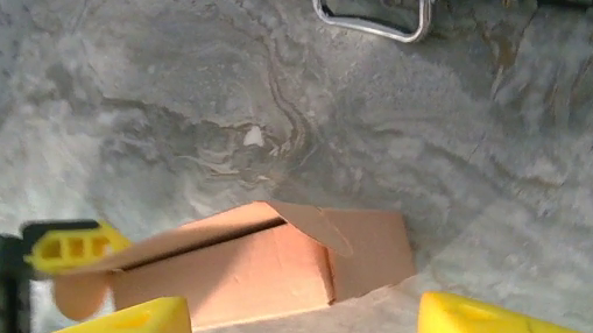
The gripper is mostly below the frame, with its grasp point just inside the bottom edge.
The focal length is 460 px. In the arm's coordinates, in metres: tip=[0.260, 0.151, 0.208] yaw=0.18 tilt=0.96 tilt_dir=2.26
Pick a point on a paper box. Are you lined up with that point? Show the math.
Paper box: pixel (262, 273)
Spot straight below the gripper: (508, 310)
Gap right in the image ≈ -0.080 m
Gap up in the image ≈ 0.018 m
Image right, in the arm's axes = (cos(yaw), sin(yaw)) = (cos(0.18), sin(0.18)) = (0.984, 0.179)
Image up, in the arm's axes = (-sin(yaw), cos(yaw)) = (-0.179, 0.984)
Move = gap right × image right + gap up × image up = -0.080 × (0.984, 0.179) + 0.018 × (-0.179, 0.984) = (-0.082, 0.003) m
New position = tip + move = (0.260, 0.151) + (-0.082, 0.003) = (0.178, 0.154) m
Distance to move = √((-0.082)² + 0.003²) = 0.082 m
Lined up (within 0.02 m)? 0.082 ≥ 0.02, so no
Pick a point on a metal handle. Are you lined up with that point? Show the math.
Metal handle: pixel (373, 15)
Spot straight below the gripper: (508, 310)
Gap right in the image ≈ -0.060 m
Gap up in the image ≈ 0.208 m
Image right, in the arm's axes = (cos(yaw), sin(yaw)) = (cos(0.18), sin(0.18)) = (0.984, 0.179)
Image up, in the arm's axes = (-sin(yaw), cos(yaw)) = (-0.179, 0.984)
Move = gap right × image right + gap up × image up = -0.060 × (0.984, 0.179) + 0.208 × (-0.179, 0.984) = (-0.096, 0.194) m
New position = tip + move = (0.260, 0.151) + (-0.096, 0.194) = (0.164, 0.345) m
Distance to move = √((-0.096)² + 0.194²) = 0.216 m
Lined up (within 0.02 m)? 0.216 ≥ 0.02, so no
